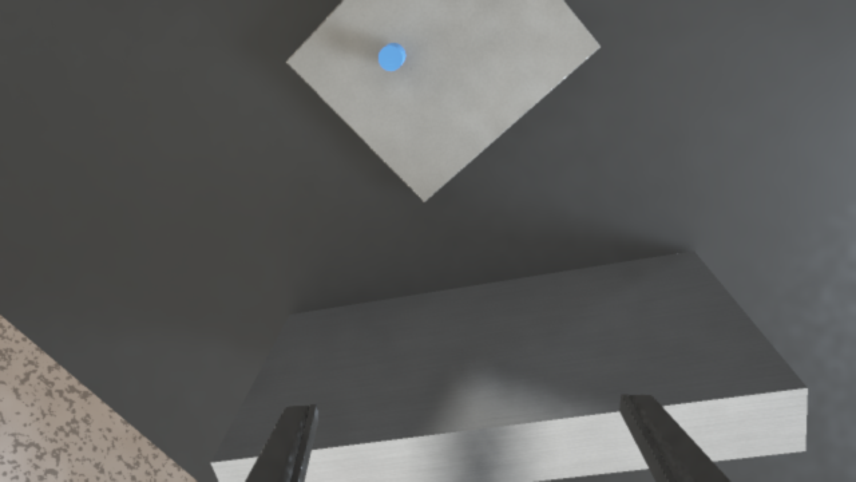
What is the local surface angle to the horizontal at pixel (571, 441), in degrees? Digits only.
0

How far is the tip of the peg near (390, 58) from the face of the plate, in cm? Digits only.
1.0

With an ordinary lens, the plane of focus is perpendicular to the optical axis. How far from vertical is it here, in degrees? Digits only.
66

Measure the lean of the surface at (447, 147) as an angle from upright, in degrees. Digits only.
90

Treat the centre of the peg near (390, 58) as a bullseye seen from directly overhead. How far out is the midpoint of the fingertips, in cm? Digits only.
6.6

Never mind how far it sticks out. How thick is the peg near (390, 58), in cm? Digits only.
0.8

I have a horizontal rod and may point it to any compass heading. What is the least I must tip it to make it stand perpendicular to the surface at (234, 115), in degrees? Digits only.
90

